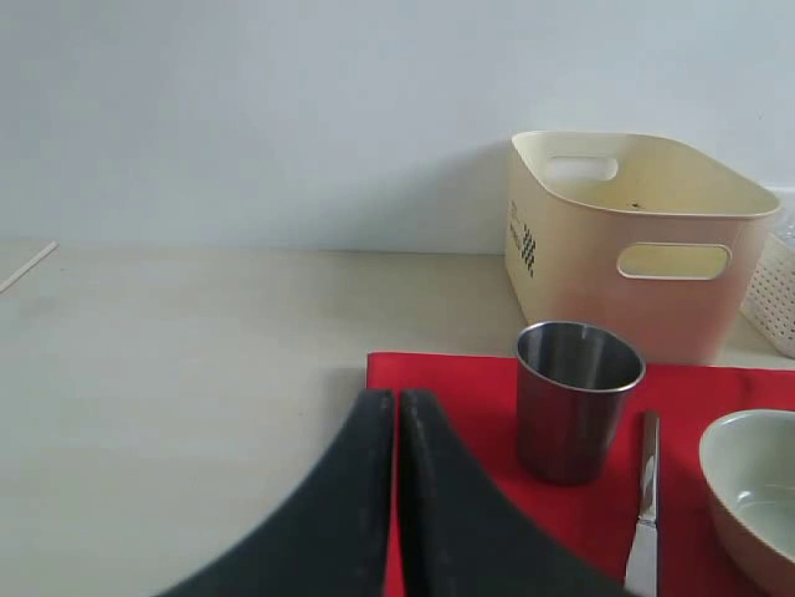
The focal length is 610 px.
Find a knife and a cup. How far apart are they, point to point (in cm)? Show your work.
Knife: pixel (641, 565), depth ≈ 32.7 cm
Cup: pixel (578, 376), depth ≈ 42.0 cm
Offset in the image plane ≈ 8.3 cm
Depth offset = 42.0 − 32.7 = 9.3 cm
Distance = √(offset in the image plane² + depth offset²) = √(8.3² + 9.3²) = 12.5 cm
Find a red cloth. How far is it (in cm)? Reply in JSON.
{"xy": [591, 516], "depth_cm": 36.1}
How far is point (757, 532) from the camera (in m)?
0.32
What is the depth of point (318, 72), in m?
0.62
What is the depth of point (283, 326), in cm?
55.7
